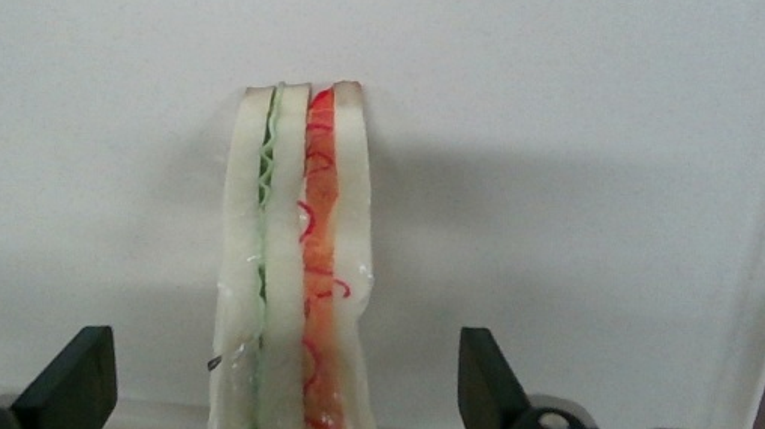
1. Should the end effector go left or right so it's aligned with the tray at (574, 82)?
Right.
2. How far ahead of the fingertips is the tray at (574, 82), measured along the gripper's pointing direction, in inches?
Approximately 3.3 in.
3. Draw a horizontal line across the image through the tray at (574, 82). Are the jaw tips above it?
No.
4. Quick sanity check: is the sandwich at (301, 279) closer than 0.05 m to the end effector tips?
Yes.
